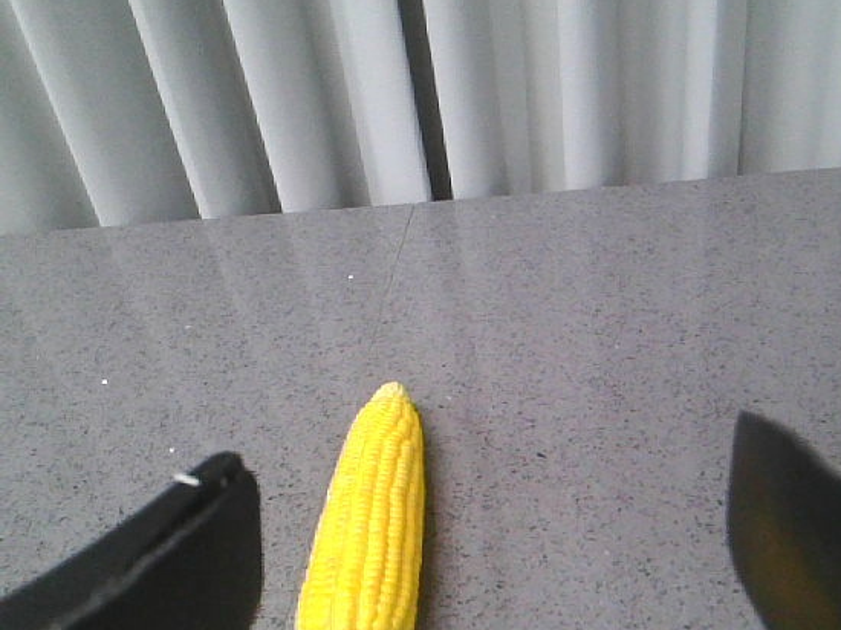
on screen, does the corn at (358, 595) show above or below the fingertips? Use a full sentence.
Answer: The corn at (358, 595) appears below the fingertips in the camera image.
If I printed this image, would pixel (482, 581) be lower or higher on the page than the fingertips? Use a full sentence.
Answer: Pixel (482, 581) is lower in the image.
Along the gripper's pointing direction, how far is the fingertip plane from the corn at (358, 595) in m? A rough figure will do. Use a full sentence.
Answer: The gripper's remaining advance to be level with the corn is 0.15 m.
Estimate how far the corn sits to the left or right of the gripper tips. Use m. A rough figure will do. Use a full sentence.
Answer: I need to move sideways to line up with the corn, and the move is 0.06 m left.
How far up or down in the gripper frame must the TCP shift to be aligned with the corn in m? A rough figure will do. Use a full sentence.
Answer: Relative to where the jaws point in the wrist view, the corn is 0.16 m down.
